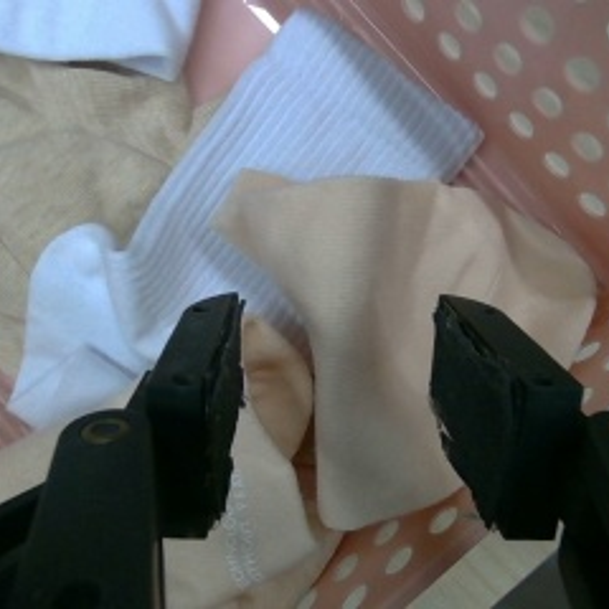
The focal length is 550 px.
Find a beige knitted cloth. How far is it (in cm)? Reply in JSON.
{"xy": [13, 145], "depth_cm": 15.5}
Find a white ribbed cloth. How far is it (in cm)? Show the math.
Location: (323, 115)
Edges: (165, 185), (300, 327)
Size in pixels = sqrt((300 - 165)^2 + (327 - 185)^2) = 196 px
Actual size ≈ 5.4 cm
Depth = focal length * actual size / size in pixels = 550 * 5.4 / 196 = 15.2 cm
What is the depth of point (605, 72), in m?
0.117
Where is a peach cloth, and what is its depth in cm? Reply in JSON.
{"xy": [369, 244], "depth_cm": 11.6}
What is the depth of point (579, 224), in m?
0.162
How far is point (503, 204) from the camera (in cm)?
16.8
